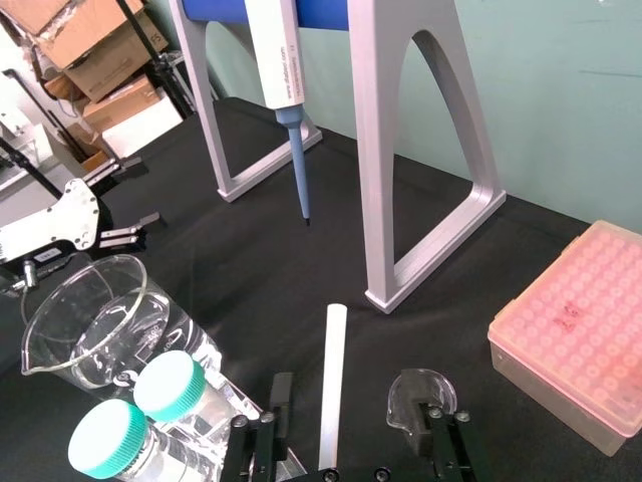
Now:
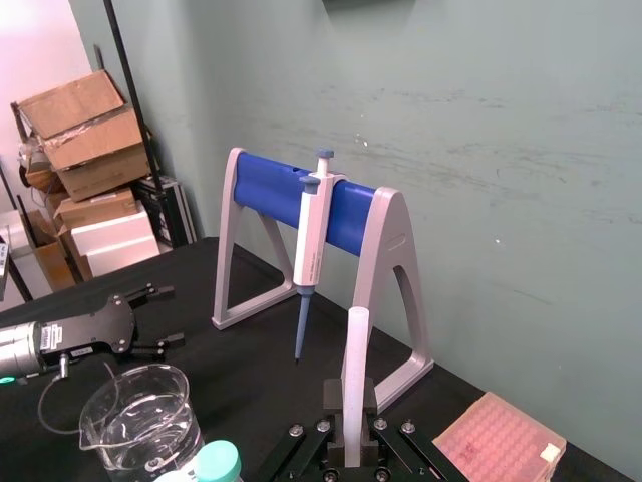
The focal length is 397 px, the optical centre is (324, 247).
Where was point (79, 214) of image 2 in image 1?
[103, 114]
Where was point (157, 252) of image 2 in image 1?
hidden
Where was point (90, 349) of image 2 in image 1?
[57, 250]
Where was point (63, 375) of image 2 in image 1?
[30, 284]
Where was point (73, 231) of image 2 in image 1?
[104, 134]
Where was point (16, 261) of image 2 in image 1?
[47, 175]
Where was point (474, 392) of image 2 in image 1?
[573, 226]
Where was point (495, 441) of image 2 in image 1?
[613, 294]
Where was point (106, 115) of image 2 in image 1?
out of view
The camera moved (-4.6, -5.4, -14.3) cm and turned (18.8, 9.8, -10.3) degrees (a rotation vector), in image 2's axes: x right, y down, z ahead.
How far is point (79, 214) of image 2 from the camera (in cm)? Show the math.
Match in image 1: (103, 114)
Lens distortion: small
With the camera's turn undone = (103, 114) rotated by (-18.8, -9.8, 10.3) degrees = (43, 197)
Shift in x = 43 - 79 = -36 px
Pixels from centre = 43 - 324 = -281 px
Depth = (focal length * move right - pixels from centre * move ahead) / shift = (397 * (-4.6) - (-281) * (-14.3)) / (-36) = (-1826.2 - 4018.3) / (-36) = -5844.5 / (-36) = 162.3 cm
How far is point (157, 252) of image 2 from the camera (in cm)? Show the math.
Match in image 1: hidden, so can't triangulate
Depth by eye: about 176.2 cm
